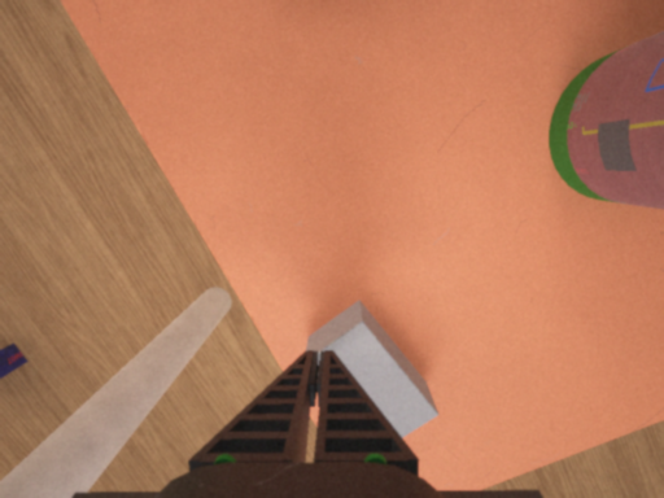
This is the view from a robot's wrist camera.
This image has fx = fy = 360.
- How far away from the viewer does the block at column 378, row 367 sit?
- around 17.2 cm
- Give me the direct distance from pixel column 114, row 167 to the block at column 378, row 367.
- around 109.2 cm
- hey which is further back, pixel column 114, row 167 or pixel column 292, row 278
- pixel column 114, row 167
